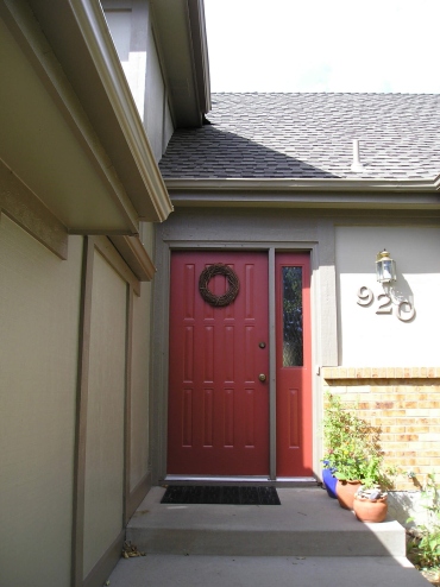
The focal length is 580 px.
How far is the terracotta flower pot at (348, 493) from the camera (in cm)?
455.3
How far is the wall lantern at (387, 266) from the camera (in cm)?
532.4
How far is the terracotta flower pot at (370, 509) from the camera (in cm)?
428.5
